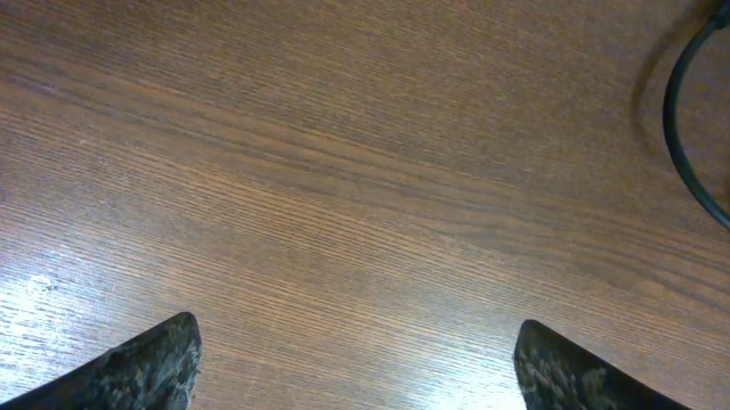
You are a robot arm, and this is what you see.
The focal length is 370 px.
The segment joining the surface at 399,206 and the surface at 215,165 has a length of 10.1 cm.
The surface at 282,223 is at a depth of 20.0 cm.
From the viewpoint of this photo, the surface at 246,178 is 19.6 cm away.
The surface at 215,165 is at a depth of 19.4 cm.
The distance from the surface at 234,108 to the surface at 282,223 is 6.5 cm.
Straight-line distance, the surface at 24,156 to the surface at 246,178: 11.1 cm.
